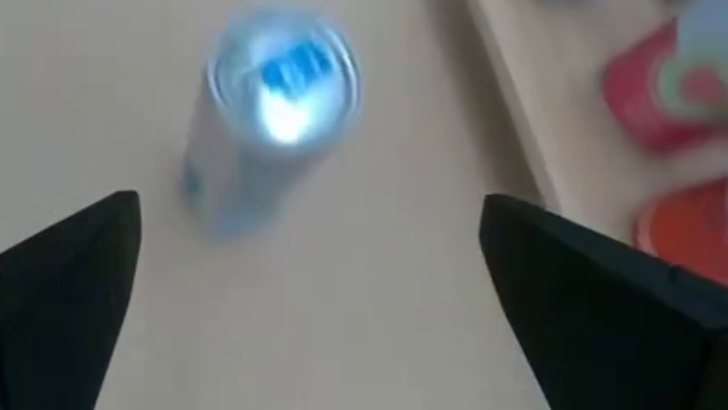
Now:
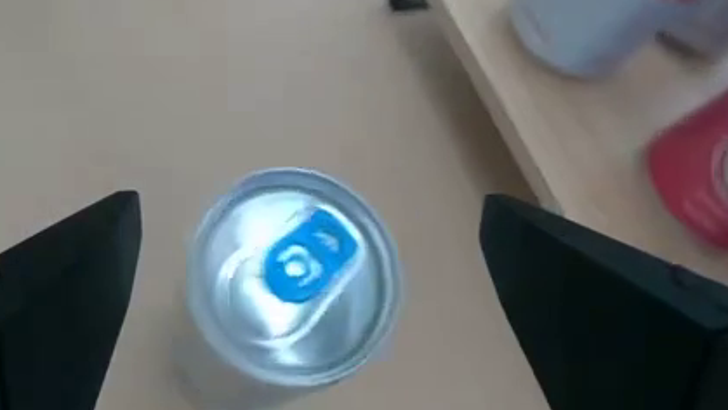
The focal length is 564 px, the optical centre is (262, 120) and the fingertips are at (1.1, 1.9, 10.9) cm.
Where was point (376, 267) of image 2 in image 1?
[346, 82]
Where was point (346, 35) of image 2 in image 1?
out of view
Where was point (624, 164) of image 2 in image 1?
[582, 79]
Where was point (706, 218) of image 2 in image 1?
[642, 126]
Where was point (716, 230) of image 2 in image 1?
[649, 136]
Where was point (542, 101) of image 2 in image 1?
[524, 21]
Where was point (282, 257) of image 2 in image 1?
[279, 68]
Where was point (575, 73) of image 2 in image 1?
out of view
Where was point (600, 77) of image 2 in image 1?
[575, 1]
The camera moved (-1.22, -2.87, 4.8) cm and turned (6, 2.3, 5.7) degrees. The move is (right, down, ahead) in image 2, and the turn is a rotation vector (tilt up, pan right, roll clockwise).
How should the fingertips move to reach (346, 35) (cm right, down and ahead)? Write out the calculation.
Match in image 1: out of view, so can't triangulate
Depth by eye ~ 35.4 cm
Right of the camera = (x - centre x) * depth / focal length = (346 - 262) * 35.4 / 564 = 5.3 cm
Down from the camera = (y - centre y) * depth / focal length = (35 - 120) * 35.4 / 564 = -5.3 cm
Offset = (right, down, depth) - fingertips = (5.3, -5.3, 35.4) - (1.1, 1.9, 10.9) = (4.2, -7.2, 24.5) cm
Between the fingers? no
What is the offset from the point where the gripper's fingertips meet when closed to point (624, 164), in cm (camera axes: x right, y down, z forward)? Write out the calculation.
Match in image 1: (582, 79)
Lens distortion: small
Without the rotation = (582, 79) rotated by (-6, -2.3, -5.7) degrees = (549, 109)
Parallax in x = 549 - 624 = -75 px
Pixels from centre = 549 - 262 = 287 px
Depth = (focal length * move right - pixels from centre * move ahead) / parallax = (564 * (-1.22) - 287 * 4.8) / (-75) = (-688.08 - 1377.6) / (-75) = -2065.68 / (-75) = 27.5 cm
Right of the camera ~ 17.8 cm
Down from the camera ~ 2.2 cm
Offset = (right, down, depth) - fingertips = (17.8, 2.2, 27.5) - (1.1, 1.9, 10.9) = (16.7, 0.3, 16.6) cm
Between the fingers? no
